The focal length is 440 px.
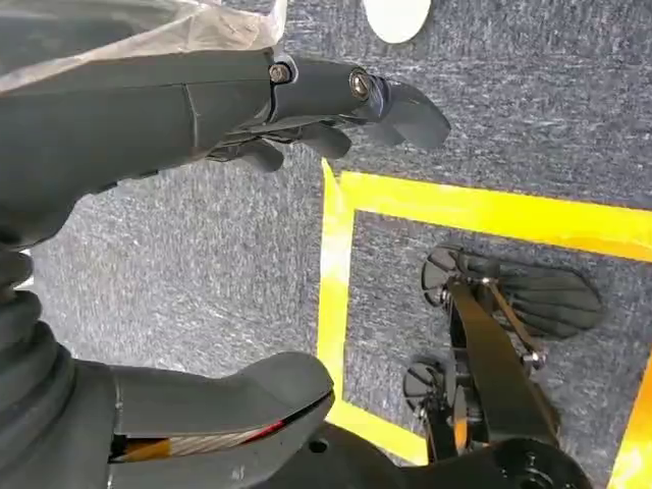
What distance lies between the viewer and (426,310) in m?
0.79

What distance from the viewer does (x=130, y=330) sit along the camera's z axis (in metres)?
1.45

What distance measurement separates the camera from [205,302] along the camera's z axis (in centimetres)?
117.8

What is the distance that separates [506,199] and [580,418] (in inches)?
14.47

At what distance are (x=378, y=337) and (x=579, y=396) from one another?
35.9cm

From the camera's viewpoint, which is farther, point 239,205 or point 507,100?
point 239,205

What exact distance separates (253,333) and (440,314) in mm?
511

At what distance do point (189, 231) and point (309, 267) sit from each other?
1.267ft

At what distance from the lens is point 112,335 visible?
1.54 metres

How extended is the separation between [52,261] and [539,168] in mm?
1737

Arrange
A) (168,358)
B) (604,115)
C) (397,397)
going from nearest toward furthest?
(604,115)
(397,397)
(168,358)

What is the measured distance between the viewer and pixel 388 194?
2.575ft

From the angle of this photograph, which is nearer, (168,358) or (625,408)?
(625,408)

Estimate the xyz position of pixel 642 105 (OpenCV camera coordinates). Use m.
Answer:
(0.396, -0.175, 0.537)

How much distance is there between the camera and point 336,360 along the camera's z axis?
0.95 metres

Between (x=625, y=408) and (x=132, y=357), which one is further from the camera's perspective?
(x=132, y=357)

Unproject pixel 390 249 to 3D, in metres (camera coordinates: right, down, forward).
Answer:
(0.119, 0.009, 0.805)

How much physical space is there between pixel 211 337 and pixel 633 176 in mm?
1017

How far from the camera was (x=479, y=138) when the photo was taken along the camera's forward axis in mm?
667

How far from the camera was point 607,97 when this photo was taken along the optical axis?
0.56 m

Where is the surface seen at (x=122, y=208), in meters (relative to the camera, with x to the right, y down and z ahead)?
(-0.601, -0.107, 1.313)

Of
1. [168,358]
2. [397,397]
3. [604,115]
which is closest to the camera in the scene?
[604,115]

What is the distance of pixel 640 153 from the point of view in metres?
0.55
